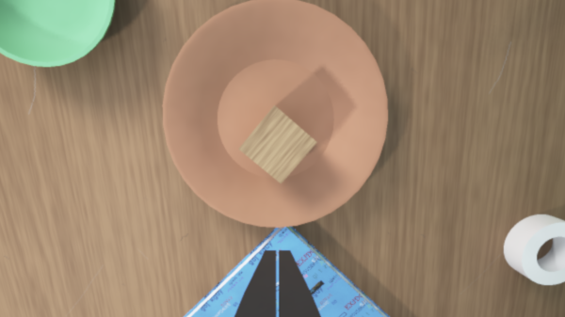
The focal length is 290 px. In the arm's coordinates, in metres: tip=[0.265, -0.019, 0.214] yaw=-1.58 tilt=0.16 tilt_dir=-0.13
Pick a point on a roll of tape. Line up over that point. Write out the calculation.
Roll of tape: pixel (555, 260)
Where the gripper would land: (274, 186)
Gap right in the image ≈ 0.247 m
Gap up in the image ≈ -0.067 m
Image right, in the arm's axes = (cos(yaw), sin(yaw)) = (cos(-1.58), sin(-1.58)) = (-0.009, -1.000)
Image up, in the arm's axes = (-sin(yaw), cos(yaw)) = (1.000, -0.009)
Move = gap right × image right + gap up × image up = 0.247 × (-0.009, -1.000) + (-0.067) × (1.000, -0.009) = (-0.069, -0.246) m
Target = tip + move = (0.265, -0.019) + (-0.069, -0.246) = (0.196, -0.265) m
Length of the move = √((-0.069)² + (-0.246)²) = 0.255 m
Lined up to begin with (within 0.02 m)? 0.255 ≥ 0.02, so no
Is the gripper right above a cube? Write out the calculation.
Cube: pixel (277, 145)
Where the gripper would land: (274, 186)
Gap right in the image ≈ 0.002 m
Gap up in the image ≈ 0.037 m
Image right, in the arm's axes = (cos(yaw), sin(yaw)) = (cos(-1.58), sin(-1.58)) = (-0.009, -1.000)
Image up, in the arm's axes = (-sin(yaw), cos(yaw)) = (1.000, -0.009)
Move = gap right × image right + gap up × image up = 0.002 × (-0.009, -1.000) + 0.037 × (1.000, -0.009) = (0.037, -0.002) m
Target = tip + move = (0.265, -0.019) + (0.037, -0.002) = (0.302, -0.021) m
Length of the move = √(0.037² + (-0.002)²) = 0.037 m
Lined up (within 0.02 m)? 0.037 ≥ 0.02, so no
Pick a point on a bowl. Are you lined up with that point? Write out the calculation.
Bowl: pixel (44, 3)
Where the gripper would land: (274, 186)
Gap right in the image ≈ -0.162 m
Gap up in the image ≈ 0.135 m
Image right, in the arm's axes = (cos(yaw), sin(yaw)) = (cos(-1.58), sin(-1.58)) = (-0.009, -1.000)
Image up, in the arm's axes = (-sin(yaw), cos(yaw)) = (1.000, -0.009)
Move = gap right × image right + gap up × image up = -0.162 × (-0.009, -1.000) + 0.135 × (1.000, -0.009) = (0.136, 0.161) m
Target = tip + move = (0.265, -0.019) + (0.136, 0.161) = (0.401, 0.142) m
Length of the move = √(0.136² + 0.161²) = 0.211 m
Lined up (within 0.02 m)? 0.211 ≥ 0.02, so no
